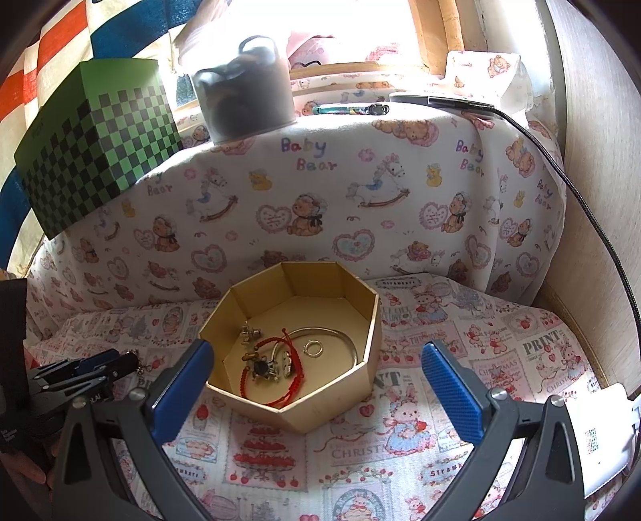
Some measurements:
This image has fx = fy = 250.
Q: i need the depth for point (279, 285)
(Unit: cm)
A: approximately 21.2 cm
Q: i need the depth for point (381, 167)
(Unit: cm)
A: approximately 15.9 cm
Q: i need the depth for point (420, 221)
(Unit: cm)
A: approximately 18.9 cm
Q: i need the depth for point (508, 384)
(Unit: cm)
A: approximately 12.8 cm
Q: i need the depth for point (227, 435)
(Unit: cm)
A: approximately 13.0 cm
